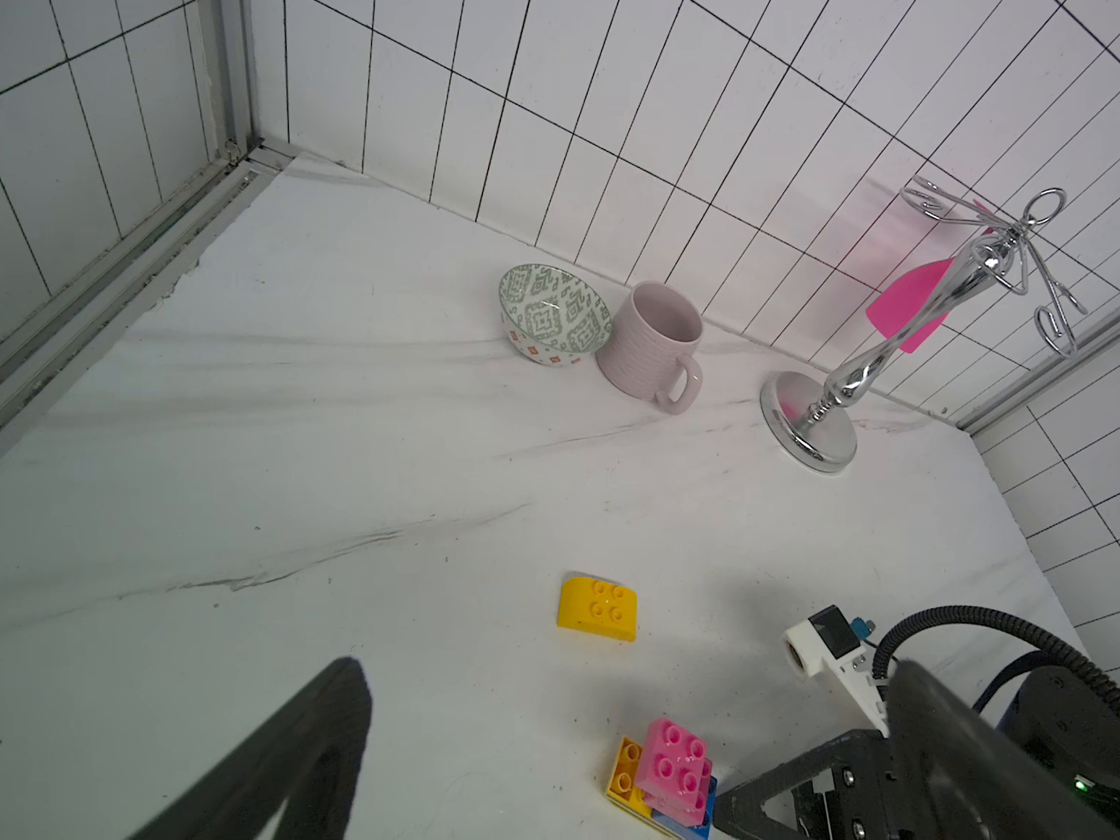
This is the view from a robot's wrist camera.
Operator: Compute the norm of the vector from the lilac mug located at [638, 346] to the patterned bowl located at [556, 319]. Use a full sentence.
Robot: The distance separating the lilac mug located at [638, 346] and the patterned bowl located at [556, 319] is roughly 9 cm.
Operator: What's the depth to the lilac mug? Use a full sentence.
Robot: Along the camera's viewing axis, the lilac mug is 50 cm out.
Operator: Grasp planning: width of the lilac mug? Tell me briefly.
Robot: The width of the lilac mug is 10 cm.
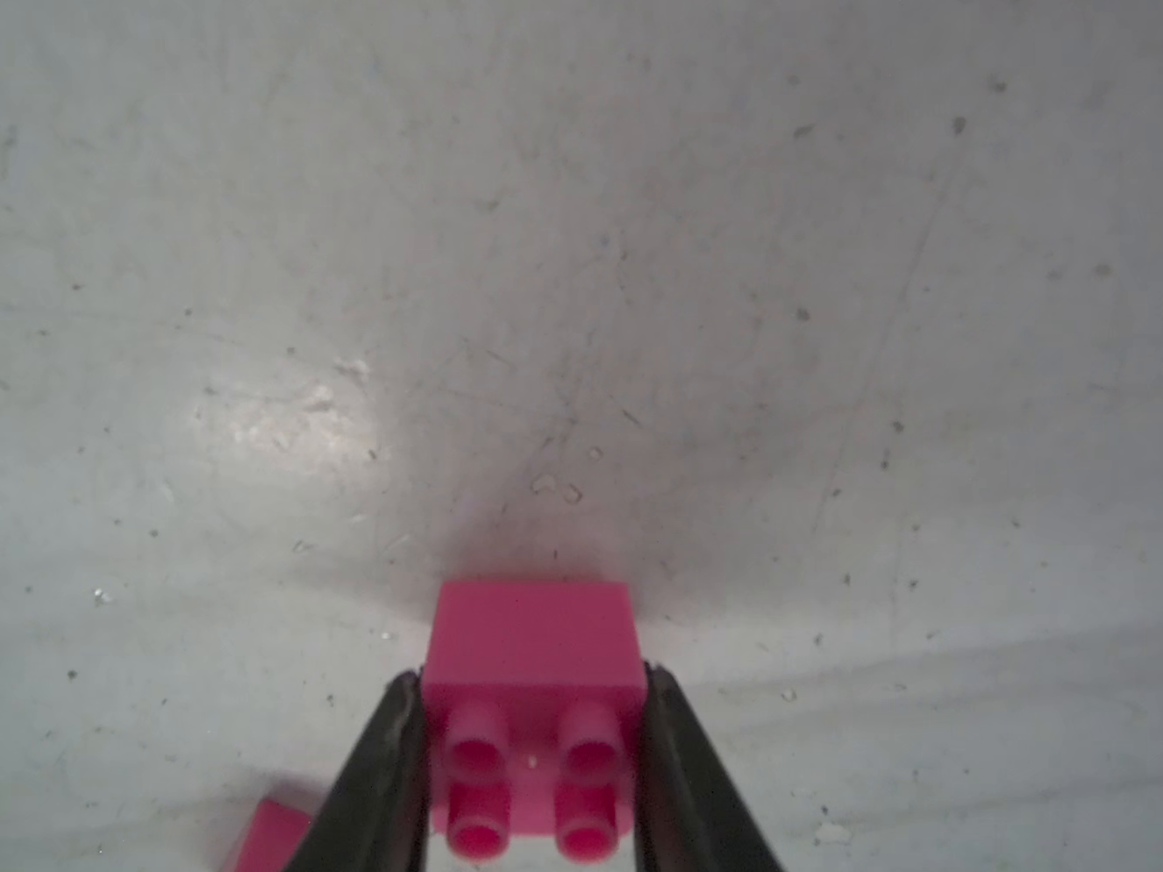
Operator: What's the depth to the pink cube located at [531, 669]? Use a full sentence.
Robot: Along the camera's viewing axis, the pink cube located at [531, 669] is 8 cm out.
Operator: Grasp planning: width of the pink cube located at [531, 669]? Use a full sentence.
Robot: The width of the pink cube located at [531, 669] is 3 cm.
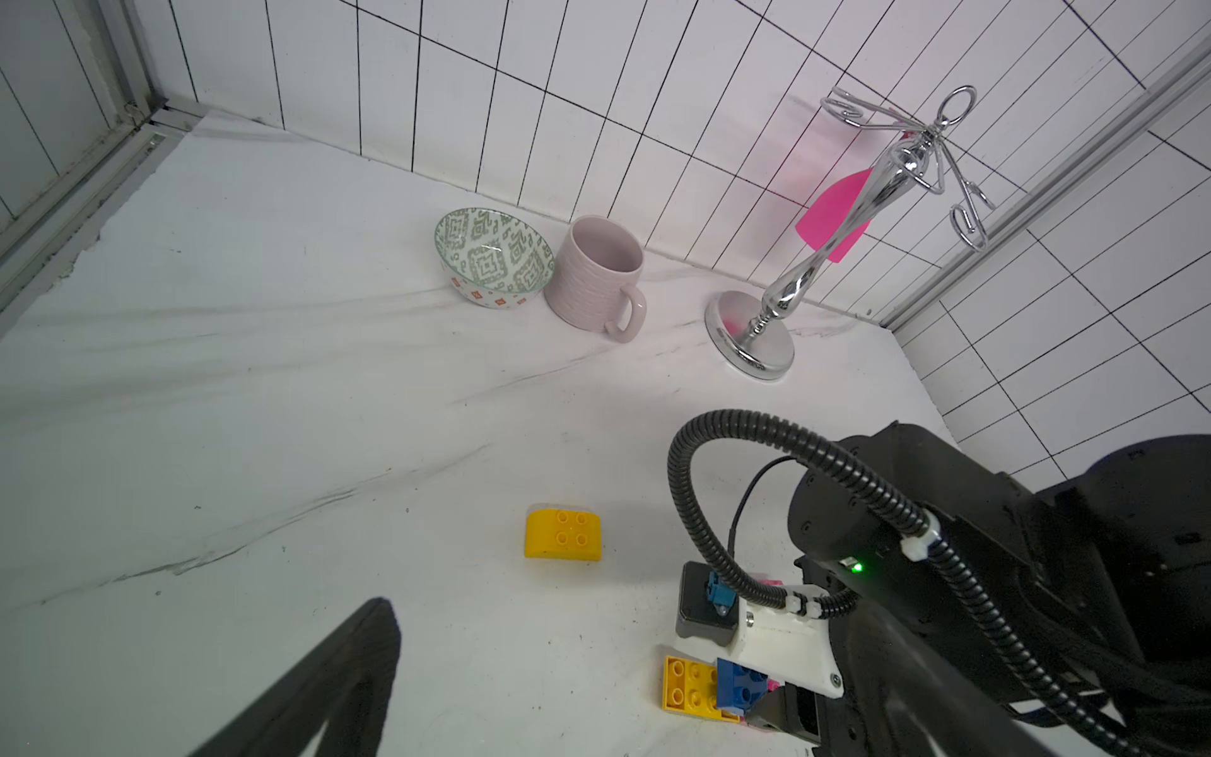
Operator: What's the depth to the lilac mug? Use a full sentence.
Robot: Along the camera's viewing axis, the lilac mug is 45 cm out.
